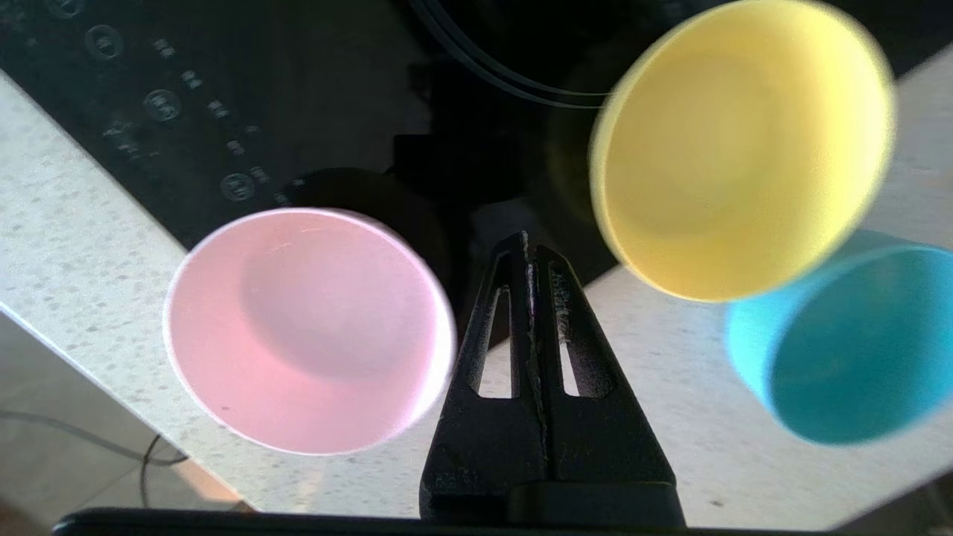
**width of the pink bowl at (x=309, y=331)? A rough figure will do. Use a full sentence.**
Side to side, the width of the pink bowl at (x=309, y=331) is about 130 mm.

**Is it the yellow bowl at (x=740, y=144) or the pink bowl at (x=309, y=331) that's farther from the camera? Use a full sentence.**
Of the yellow bowl at (x=740, y=144) and the pink bowl at (x=309, y=331), the one farther from the camera is the pink bowl.

**Estimate how far from the lens the blue bowl at (x=849, y=350) is. A rough figure will do. Use a full sentence.**
The distance from the camera to the blue bowl at (x=849, y=350) is 279 mm.

